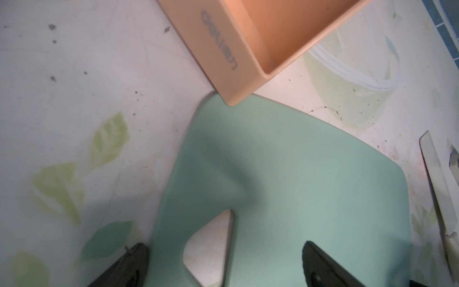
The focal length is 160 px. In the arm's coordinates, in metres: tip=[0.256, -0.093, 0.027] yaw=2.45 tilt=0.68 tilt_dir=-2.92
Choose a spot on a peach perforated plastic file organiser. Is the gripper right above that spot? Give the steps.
Peach perforated plastic file organiser: at (260, 28)
Where the gripper would land: (214, 228)
Gap right in the image ≈ 0.036 m
Gap up in the image ≈ 0.140 m
Image right, in the arm's axes = (cos(yaw), sin(yaw)) = (cos(2.45), sin(2.45)) = (-0.770, 0.638)
Image up, in the arm's axes = (-sin(yaw), cos(yaw)) = (-0.638, -0.770)
Move = gap right × image right + gap up × image up = 0.036 × (-0.770, 0.638) + 0.140 × (-0.638, -0.770) = (-0.117, -0.085) m
Goal = tip + move = (0.256, -0.093) + (-0.117, -0.085) = (0.139, -0.178) m
Distance to move = √((-0.117)² + (-0.085)²) = 0.145 m
Lined up (within 0.02 m)? 0.145 ≥ 0.02, so no
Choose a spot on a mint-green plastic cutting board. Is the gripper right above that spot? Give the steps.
Mint-green plastic cutting board: at (305, 183)
Where the gripper would land: (214, 228)
Gap right in the image ≈ 0.088 m
Gap up in the image ≈ 0.022 m
Image right, in the arm's axes = (cos(yaw), sin(yaw)) = (cos(2.45), sin(2.45)) = (-0.770, 0.638)
Image up, in the arm's axes = (-sin(yaw), cos(yaw)) = (-0.638, -0.770)
Move = gap right × image right + gap up × image up = 0.088 × (-0.770, 0.638) + 0.022 × (-0.638, -0.770) = (-0.082, 0.039) m
Goal = tip + move = (0.256, -0.093) + (-0.082, 0.039) = (0.174, -0.054) m
Distance to move = √((-0.082)² + 0.039²) = 0.091 m
Lined up (within 0.02 m)? 0.091 ≥ 0.02, so no
